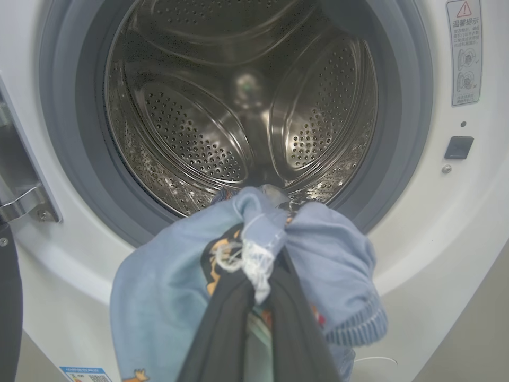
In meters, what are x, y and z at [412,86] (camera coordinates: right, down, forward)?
(0.129, -0.085, 0.202)

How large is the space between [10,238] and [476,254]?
45.8 cm

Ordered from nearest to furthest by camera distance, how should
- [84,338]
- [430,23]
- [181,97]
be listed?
[430,23]
[84,338]
[181,97]

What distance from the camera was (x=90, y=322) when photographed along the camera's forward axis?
1.032ft

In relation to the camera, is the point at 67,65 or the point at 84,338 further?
the point at 84,338

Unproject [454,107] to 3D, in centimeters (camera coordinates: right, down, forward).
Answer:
(17.3, -7.3, 21.3)

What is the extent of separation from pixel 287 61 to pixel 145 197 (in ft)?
1.13

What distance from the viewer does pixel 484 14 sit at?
0.17 meters

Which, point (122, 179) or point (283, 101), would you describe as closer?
point (122, 179)

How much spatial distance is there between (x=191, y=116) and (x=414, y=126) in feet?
1.39

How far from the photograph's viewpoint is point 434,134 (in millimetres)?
226

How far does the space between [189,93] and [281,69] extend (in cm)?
17.9

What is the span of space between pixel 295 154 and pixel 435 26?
1.330 ft

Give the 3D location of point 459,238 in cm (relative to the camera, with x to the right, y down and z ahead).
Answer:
(21.9, 5.2, 26.6)

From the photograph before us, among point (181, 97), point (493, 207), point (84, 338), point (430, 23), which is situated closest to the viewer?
point (430, 23)

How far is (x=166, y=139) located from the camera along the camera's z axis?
1.837ft

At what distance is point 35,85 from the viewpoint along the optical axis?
0.20 metres

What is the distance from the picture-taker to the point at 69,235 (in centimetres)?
27.0

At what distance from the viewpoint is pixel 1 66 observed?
0.612 feet

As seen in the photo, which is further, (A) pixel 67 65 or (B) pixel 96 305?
(B) pixel 96 305

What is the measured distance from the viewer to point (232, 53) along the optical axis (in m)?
0.45

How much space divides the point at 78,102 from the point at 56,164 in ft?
0.20

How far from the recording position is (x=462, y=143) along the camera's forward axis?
230 millimetres
